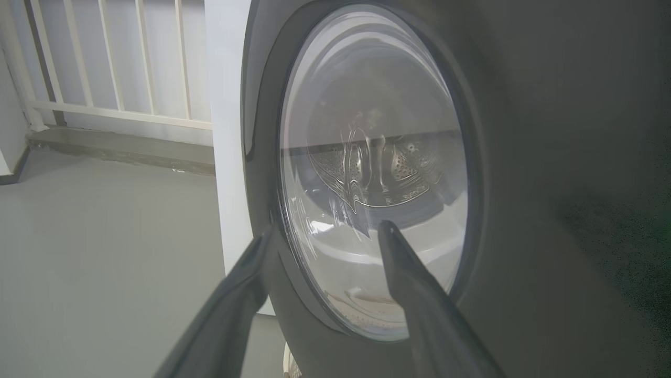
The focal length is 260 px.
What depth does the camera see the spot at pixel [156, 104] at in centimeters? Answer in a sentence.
The depth is 114.2 cm.

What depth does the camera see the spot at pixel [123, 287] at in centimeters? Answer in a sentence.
The depth is 64.4 cm.

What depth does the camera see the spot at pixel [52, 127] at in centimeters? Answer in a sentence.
The depth is 122.9 cm.

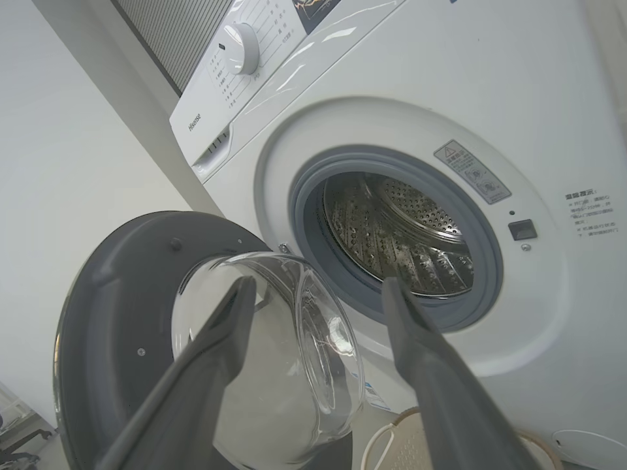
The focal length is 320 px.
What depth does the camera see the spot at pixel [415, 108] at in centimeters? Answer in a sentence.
The depth is 31.0 cm.

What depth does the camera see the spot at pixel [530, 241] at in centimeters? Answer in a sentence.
The depth is 33.0 cm.

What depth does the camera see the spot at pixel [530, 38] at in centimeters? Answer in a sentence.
The depth is 22.2 cm.

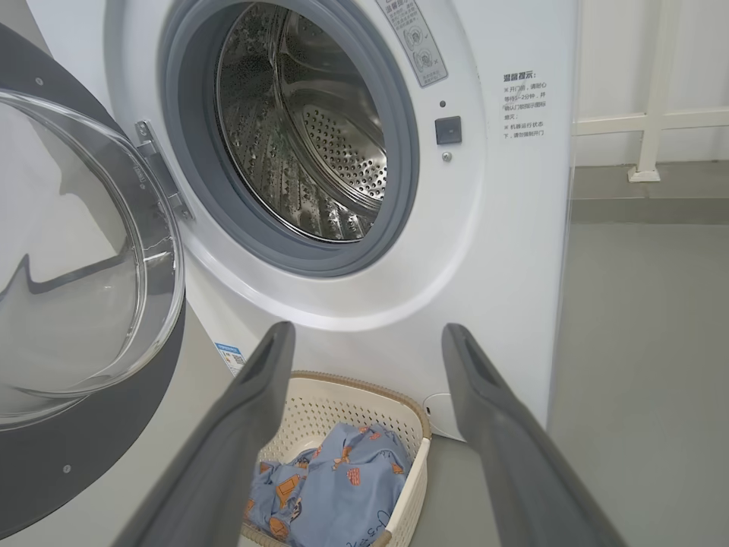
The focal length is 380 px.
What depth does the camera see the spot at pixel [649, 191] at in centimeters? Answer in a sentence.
The depth is 88.1 cm.

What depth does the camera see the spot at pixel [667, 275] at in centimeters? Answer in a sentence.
The depth is 75.7 cm.

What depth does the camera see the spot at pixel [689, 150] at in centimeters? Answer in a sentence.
The depth is 93.1 cm.

